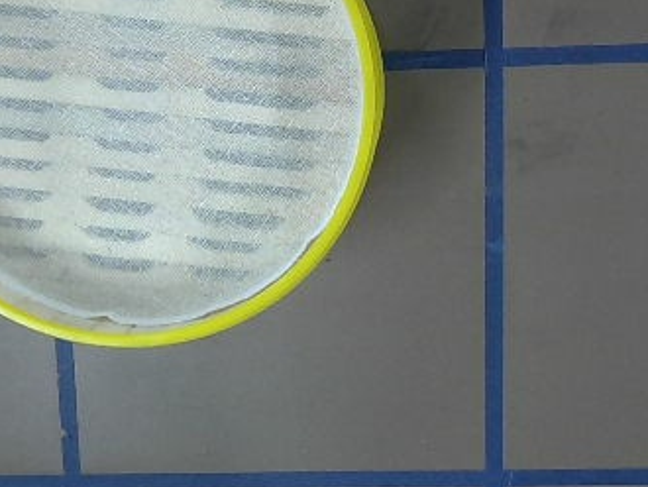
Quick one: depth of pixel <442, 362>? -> 516 millimetres
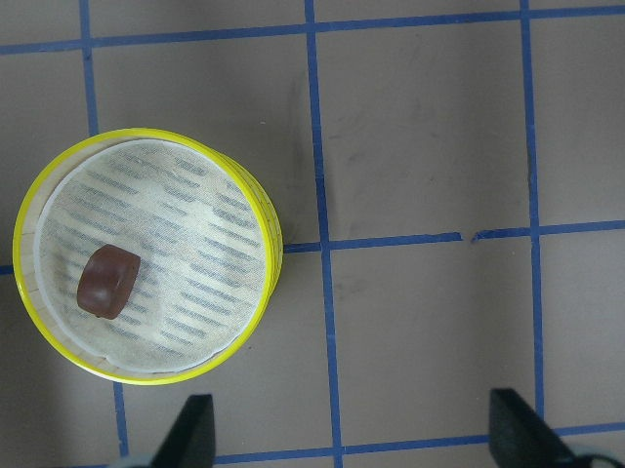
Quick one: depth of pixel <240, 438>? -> 518 millimetres
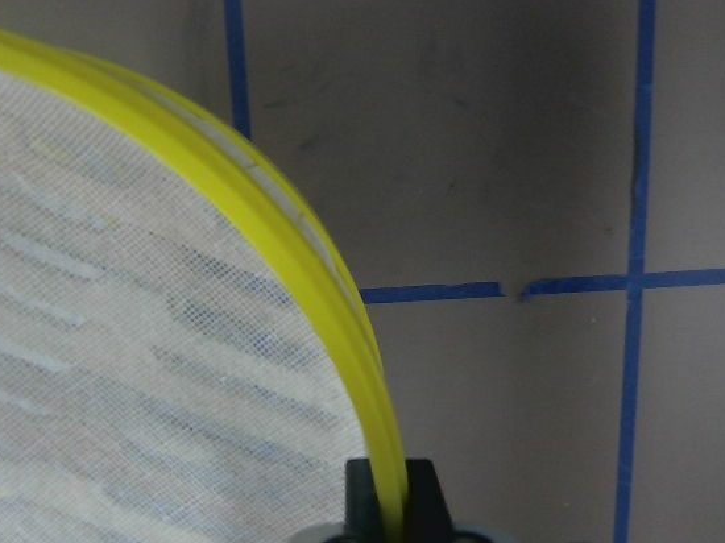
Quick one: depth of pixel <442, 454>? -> 410 millimetres
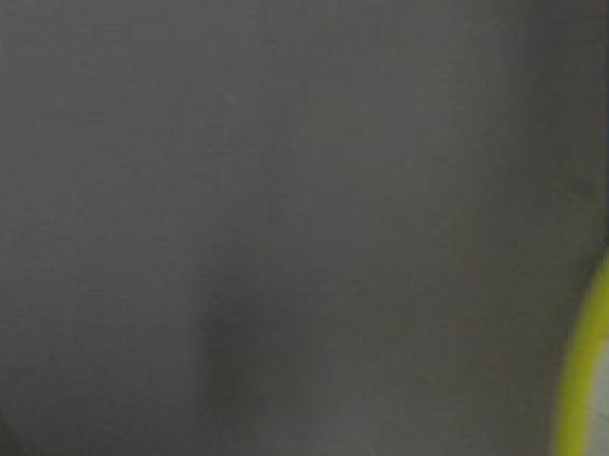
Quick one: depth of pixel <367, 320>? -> 252 millimetres
